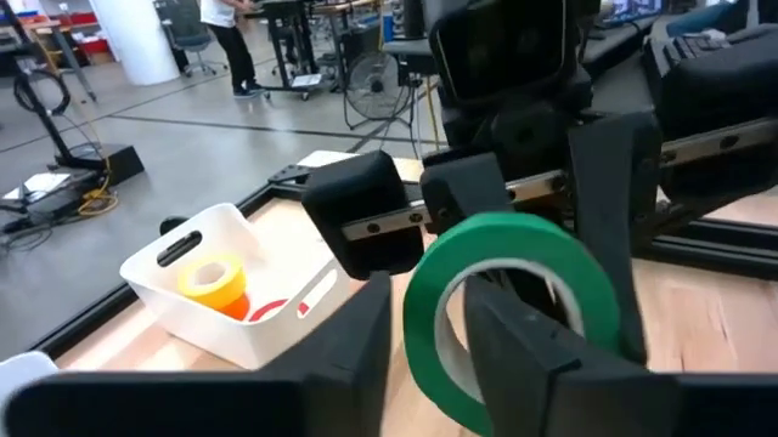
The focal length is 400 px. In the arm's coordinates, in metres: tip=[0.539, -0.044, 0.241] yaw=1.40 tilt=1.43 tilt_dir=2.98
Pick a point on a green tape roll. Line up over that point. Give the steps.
Green tape roll: pixel (501, 240)
Where the gripper would land: (428, 302)
Error right in the picture ≈ 0.020 m
Error up in the picture ≈ 0.004 m
Picture right, in the arm's axes = (cos(yaw), sin(yaw)) = (cos(1.40), sin(1.40)) = (0.170, 0.985)
Picture up, in the arm's axes = (-sin(yaw), cos(yaw)) = (-0.985, 0.170)
Move = error right × picture right + error up × picture up = 0.020 × (0.170, 0.985) + 0.004 × (-0.985, 0.170) = (-0.001, 0.020) m
New position = tip + move = (0.539, -0.044) + (-0.001, 0.020) = (0.538, -0.024) m
Distance to move = √((-0.001)² + 0.020²) = 0.02002 m
Lined up already (within 0.02 m)? 0.02002 ≥ 0.02, so no
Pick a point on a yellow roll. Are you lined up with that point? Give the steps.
Yellow roll: pixel (212, 279)
Where the gripper would land: (428, 302)
Error right in the picture ≈ -0.203 m
Error up in the picture ≈ 0.239 m
Picture right, in the arm's axes = (cos(yaw), sin(yaw)) = (cos(1.40), sin(1.40)) = (0.170, 0.985)
Picture up, in the arm's axes = (-sin(yaw), cos(yaw)) = (-0.985, 0.170)
Move = error right × picture right + error up × picture up = -0.203 × (0.170, 0.985) + 0.239 × (-0.985, 0.170) = (-0.270, -0.159) m
New position = tip + move = (0.539, -0.044) + (-0.270, -0.159) = (0.269, -0.203) m
Distance to move = √((-0.270)² + (-0.159)²) = 0.313 m
Lined up (within 0.02 m)? 0.313 ≥ 0.02, so no
